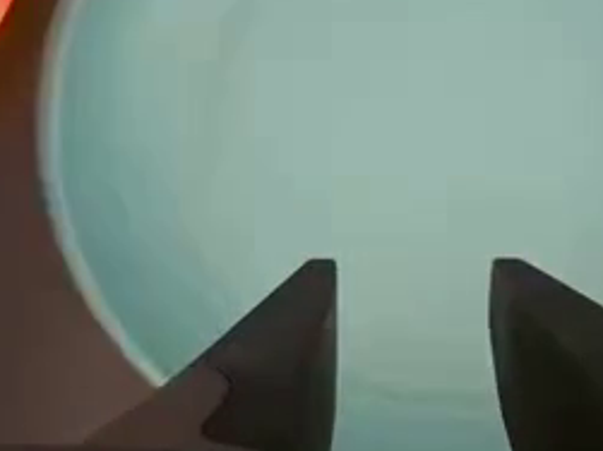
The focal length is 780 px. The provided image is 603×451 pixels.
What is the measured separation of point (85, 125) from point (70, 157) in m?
0.013

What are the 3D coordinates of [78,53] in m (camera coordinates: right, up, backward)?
(-0.071, 0.055, -0.247)

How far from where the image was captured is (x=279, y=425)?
2.48 inches

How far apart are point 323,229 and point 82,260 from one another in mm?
73

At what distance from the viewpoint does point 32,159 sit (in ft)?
0.904

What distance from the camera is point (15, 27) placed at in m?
0.291

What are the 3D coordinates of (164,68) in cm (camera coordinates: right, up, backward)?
(-4.7, 5.5, -26.8)

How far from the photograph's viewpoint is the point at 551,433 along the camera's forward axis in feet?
0.274

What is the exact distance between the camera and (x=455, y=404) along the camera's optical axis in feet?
0.746

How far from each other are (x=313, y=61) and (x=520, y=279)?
0.181 meters

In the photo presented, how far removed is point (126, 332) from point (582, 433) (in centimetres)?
17.2

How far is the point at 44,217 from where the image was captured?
0.883 ft

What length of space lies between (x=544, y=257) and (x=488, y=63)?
0.069 meters

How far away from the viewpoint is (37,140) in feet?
0.907

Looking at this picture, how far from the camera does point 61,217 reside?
0.236 metres

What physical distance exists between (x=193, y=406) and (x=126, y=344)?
168 mm

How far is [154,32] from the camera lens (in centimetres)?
27.0

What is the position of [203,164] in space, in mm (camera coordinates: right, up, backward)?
(-32, 21, -258)
